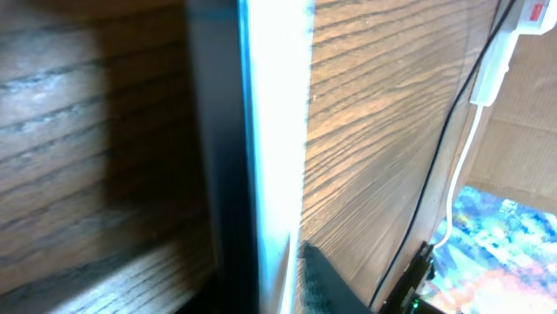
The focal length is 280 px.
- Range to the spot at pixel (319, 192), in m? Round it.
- ~0.16 metres
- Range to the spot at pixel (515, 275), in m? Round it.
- ~0.86 metres
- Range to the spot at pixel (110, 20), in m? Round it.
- ~0.06 metres
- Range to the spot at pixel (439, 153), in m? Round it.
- ~0.38 metres
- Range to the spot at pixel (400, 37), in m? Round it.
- ~0.17 metres
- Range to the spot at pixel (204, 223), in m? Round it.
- ~0.10 metres
